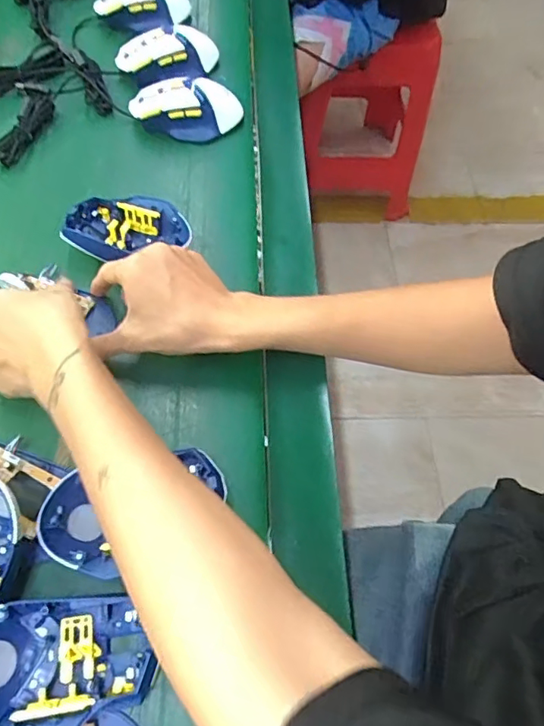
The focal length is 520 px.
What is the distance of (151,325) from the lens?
0.389m

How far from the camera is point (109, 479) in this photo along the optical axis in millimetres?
253

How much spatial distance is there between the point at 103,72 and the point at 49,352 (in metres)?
0.443

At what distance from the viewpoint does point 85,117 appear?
0.564 meters

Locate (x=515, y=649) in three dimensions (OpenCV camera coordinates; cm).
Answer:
(15.7, 18.5, 35.4)

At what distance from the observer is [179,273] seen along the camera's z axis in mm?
393

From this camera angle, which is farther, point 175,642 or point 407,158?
point 407,158

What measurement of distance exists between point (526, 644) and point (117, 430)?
11.71 inches

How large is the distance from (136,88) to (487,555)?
0.589 meters

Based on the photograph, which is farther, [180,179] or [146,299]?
[180,179]

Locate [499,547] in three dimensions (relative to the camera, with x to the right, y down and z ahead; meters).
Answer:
(0.168, 0.136, 0.402)

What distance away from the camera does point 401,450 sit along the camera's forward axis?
46.65 inches

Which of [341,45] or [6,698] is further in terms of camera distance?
[341,45]

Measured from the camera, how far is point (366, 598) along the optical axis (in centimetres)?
44.1

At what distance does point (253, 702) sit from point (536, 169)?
179.0cm

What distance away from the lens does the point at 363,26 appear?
0.980m

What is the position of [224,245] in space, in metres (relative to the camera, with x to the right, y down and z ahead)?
(-0.047, -0.115, 0.502)

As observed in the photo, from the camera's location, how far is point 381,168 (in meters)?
1.363

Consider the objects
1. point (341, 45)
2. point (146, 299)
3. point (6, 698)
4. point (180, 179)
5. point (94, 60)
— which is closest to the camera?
point (6, 698)

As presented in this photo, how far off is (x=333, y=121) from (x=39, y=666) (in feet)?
5.018

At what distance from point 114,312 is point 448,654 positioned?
0.370 m

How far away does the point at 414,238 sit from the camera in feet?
4.765

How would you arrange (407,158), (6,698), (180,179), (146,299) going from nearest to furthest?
1. (6,698)
2. (146,299)
3. (180,179)
4. (407,158)
